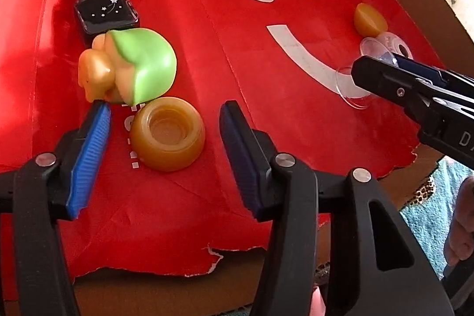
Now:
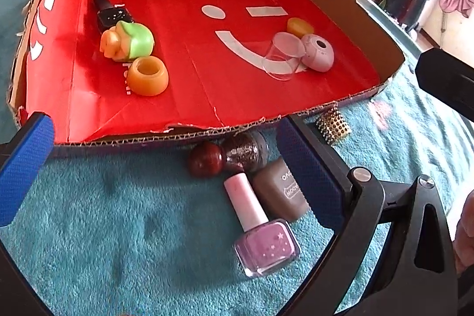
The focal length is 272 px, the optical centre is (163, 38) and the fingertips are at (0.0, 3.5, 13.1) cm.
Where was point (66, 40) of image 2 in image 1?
[17, 66]
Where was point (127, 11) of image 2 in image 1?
out of view
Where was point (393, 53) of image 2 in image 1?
[473, 61]
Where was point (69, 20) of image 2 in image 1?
[27, 20]
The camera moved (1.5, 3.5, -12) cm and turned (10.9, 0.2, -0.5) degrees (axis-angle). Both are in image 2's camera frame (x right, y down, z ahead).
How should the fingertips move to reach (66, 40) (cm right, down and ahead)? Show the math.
Same point in image 1: (17, 66)
Lens distortion: significant, but it mostly cancels in the depth
Corrected for the turn = (17, 66) rotated by (-10.9, -0.2, 0.5) degrees = (10, 119)
Disparity in y = 119 - 40 = 79 px
Pixels from centre = 119 - 38 = 81 px
Depth = (focal length * move down - pixels from centre * move ahead) / disparity = (272 * 3.5 - 81 * (-12)) / 79 = (952 - (-972)) / 79 = 1924 / 79 = 24.4 cm
Right of the camera: about -9.1 cm
Down from the camera: about 0.2 cm
Offset = (right, down, depth) - fingertips = (-9.1, 0.2, 24.4) - (0.0, 3.5, 13.1) = (-9.1, -3.3, 11.3) cm
Between the fingers? no
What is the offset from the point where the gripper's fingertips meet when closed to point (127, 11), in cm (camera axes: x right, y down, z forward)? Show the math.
Same point in image 1: out of view, so can't triangulate
Depth: about 29.1 cm
Right of the camera = (x - centre x) * depth / focal length = (127 - 163) * 29.1 / 272 = -3.9 cm
Down from the camera = (y - centre y) * depth / focal length = (11 - 38) * 29.1 / 272 = -2.9 cm
Offset = (right, down, depth) - fingertips = (-3.9, -2.9, 29.1) - (0.0, 3.5, 13.1) = (-3.9, -6.4, 16.0) cm
Between the fingers? no
